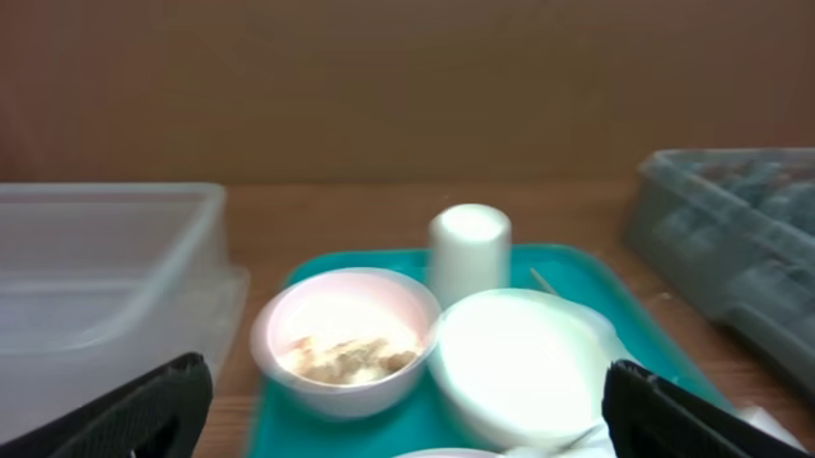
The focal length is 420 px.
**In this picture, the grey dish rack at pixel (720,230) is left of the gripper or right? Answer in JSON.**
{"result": "right"}

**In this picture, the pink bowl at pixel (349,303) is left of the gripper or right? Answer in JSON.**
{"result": "left"}

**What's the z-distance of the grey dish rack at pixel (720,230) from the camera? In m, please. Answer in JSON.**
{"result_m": 0.361}

